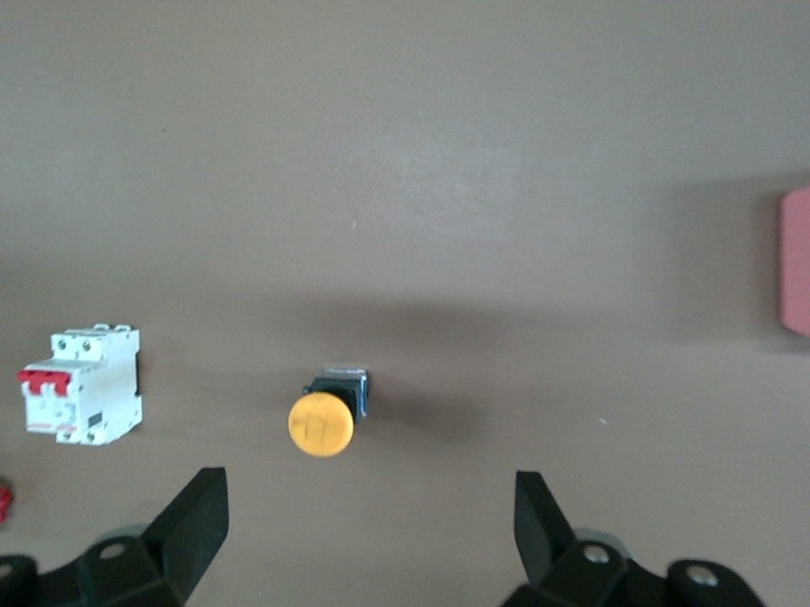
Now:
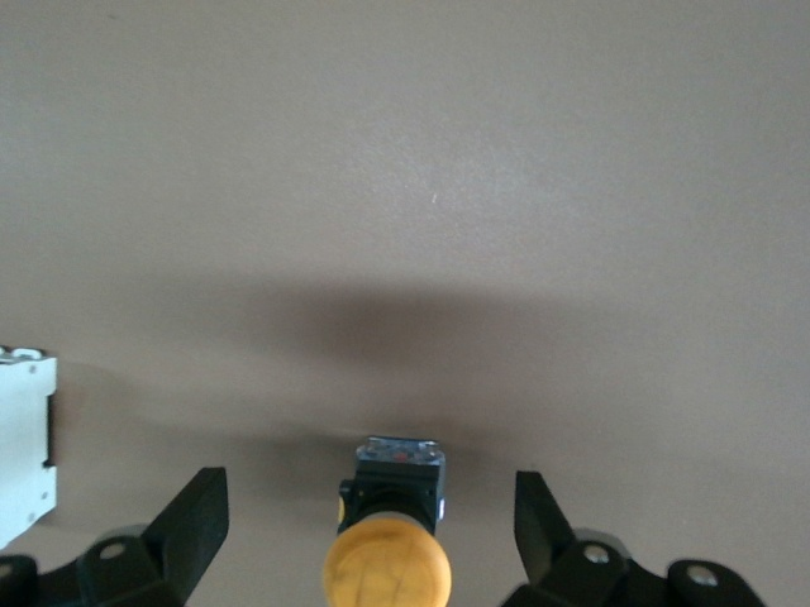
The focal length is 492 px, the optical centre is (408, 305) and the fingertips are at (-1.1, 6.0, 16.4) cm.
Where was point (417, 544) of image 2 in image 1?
[333, 404]
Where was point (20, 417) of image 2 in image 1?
[122, 364]
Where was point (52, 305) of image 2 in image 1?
[135, 298]
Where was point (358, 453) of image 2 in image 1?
[316, 375]
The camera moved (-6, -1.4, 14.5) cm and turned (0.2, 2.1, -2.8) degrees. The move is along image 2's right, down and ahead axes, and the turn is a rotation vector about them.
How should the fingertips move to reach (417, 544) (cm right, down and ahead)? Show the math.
Same point in image 1: (333, 404)
Lens distortion: small
Corrected for the turn = (333, 404) rotated by (-0.2, -2.1, 2.8) degrees = (310, 402)
Parallax in y = 402 - 544 = -142 px
Pixels from centre = 402 - 305 = 97 px
Depth = (focal length * move down - pixels from centre * move ahead) / parallax = (492 * (-1.4) - 97 * 14.5) / (-142) = (-688.8 - 1406.5) / (-142) = -2095.3 / (-142) = 14.8 cm
Right of the camera = (x - centre x) * depth / focal length = (417 - 408) * 14.8 / 492 = 0.3 cm
Down from the camera = (y - centre y) * depth / focal length = (544 - 305) * 14.8 / 492 = 7.2 cm
From the fingertips = (right, down, depth) - fingertips = (0.3, 7.2, 14.8) - (-1.1, 6.0, 16.4) = (1.4, 1.2, -1.6) cm
Is that point where the fingertips would close? maybe
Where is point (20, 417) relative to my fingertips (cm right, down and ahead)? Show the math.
Same point in image 1: (122, 364)
Lens distortion: small
Corrected for the turn = (122, 364) rotated by (-0.2, -2.1, 2.8) degrees = (95, 352)
Parallax in x = 95 - 20 = 75 px
Pixels from centre = 95 - 408 = -313 px
Depth = (focal length * move right - pixels from centre * move ahead) / parallax = (492 * (-6) - (-313) * 14.5) / 75 = (-2952 - (-4538.5)) / 75 = 1586.5 / 75 = 21.2 cm
Right of the camera ~ -16.9 cm
Down from the camera ~ 4.9 cm
From the fingertips = (right, down, depth) - fingertips = (-16.9, 4.9, 21.2) - (-1.1, 6.0, 16.4) = (-15.8, -1.1, 4.8) cm
Is that point where the fingertips would close? no
